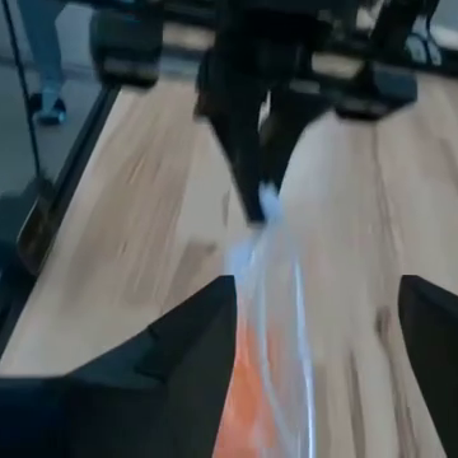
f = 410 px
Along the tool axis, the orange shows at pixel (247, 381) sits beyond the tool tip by 5.8 in.
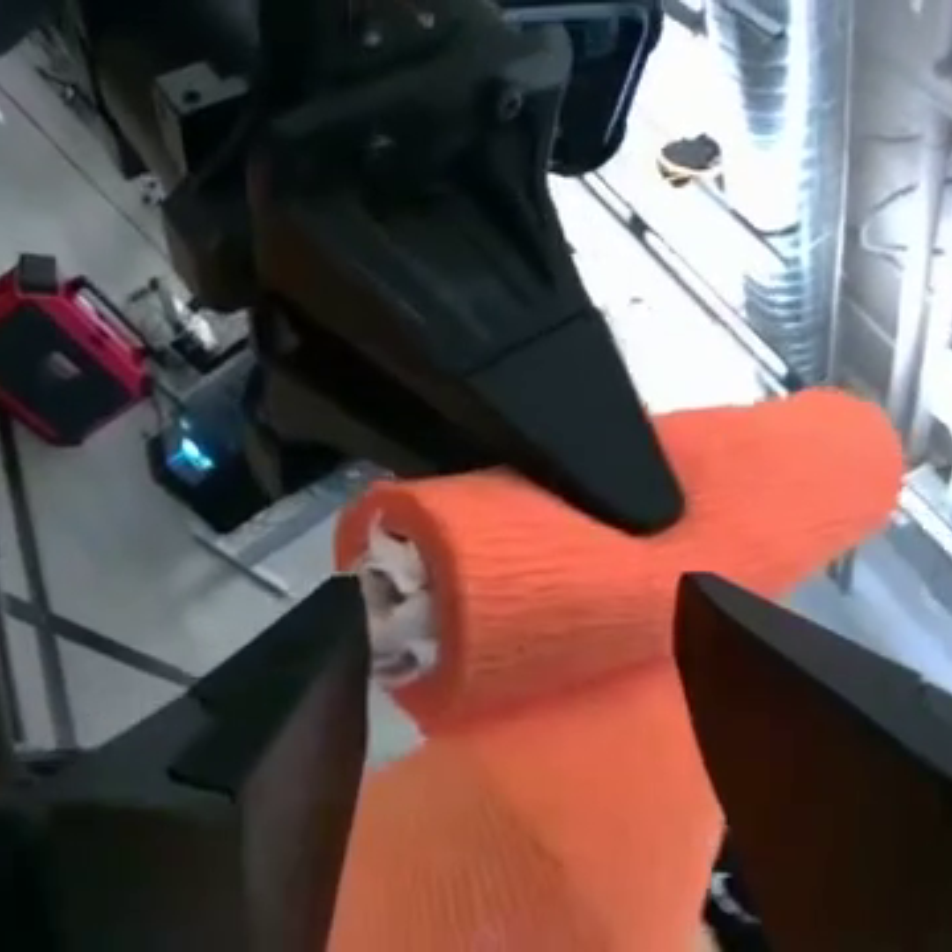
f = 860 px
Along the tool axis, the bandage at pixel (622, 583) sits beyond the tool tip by 0.6 in.
